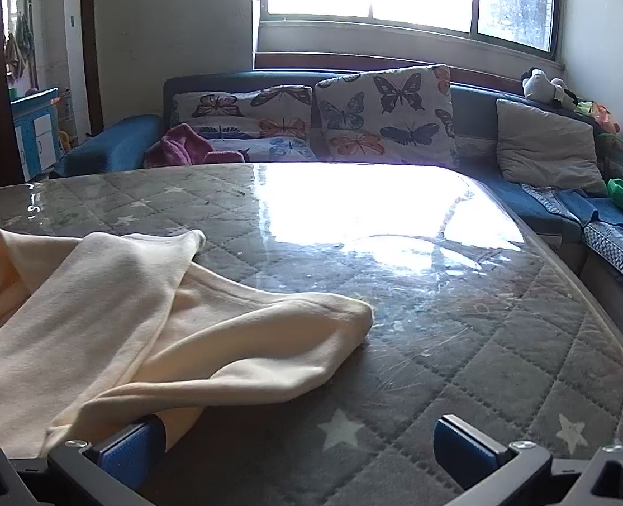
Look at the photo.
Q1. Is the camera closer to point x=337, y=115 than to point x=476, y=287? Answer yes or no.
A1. No.

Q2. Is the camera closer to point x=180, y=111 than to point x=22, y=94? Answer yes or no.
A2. Yes.

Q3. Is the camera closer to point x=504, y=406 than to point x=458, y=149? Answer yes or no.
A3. Yes.

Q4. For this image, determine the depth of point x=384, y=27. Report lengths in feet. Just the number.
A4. 7.5

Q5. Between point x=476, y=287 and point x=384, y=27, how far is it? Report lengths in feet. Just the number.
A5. 8.1

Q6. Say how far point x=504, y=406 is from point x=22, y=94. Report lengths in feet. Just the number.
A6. 13.6

